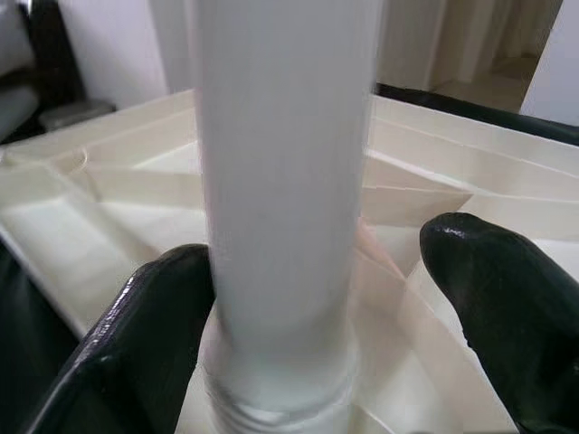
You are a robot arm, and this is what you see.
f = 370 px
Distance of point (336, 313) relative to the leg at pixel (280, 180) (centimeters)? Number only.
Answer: 4
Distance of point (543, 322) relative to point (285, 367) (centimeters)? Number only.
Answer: 5
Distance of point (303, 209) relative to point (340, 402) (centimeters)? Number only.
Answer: 5
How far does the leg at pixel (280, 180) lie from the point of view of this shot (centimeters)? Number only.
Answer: 7
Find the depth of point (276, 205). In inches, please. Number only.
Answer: 3
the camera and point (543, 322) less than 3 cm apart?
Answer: no
